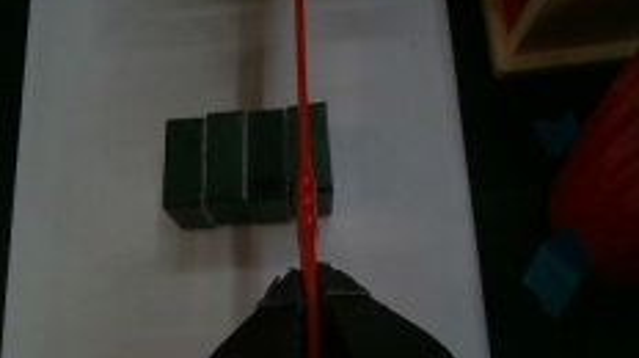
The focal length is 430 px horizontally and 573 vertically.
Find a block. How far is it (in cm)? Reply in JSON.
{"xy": [183, 199], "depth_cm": 21.9}
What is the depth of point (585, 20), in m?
0.228
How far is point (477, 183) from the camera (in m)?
0.243
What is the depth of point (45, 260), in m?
0.249
